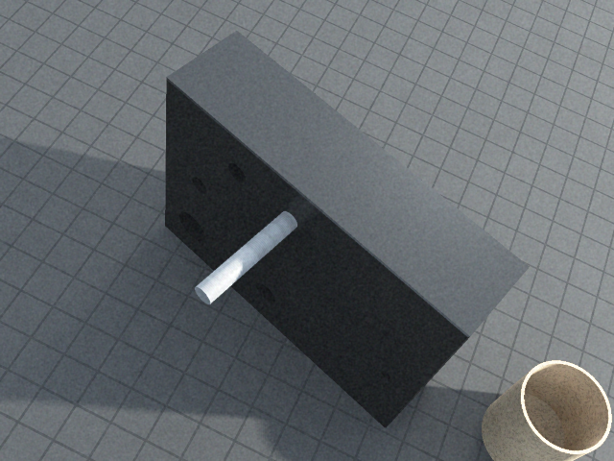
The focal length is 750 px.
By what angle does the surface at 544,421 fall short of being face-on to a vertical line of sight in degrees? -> 0
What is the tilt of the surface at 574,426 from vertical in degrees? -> 1
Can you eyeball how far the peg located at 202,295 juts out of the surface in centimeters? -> 4
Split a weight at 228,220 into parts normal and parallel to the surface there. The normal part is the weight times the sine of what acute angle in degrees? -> 0
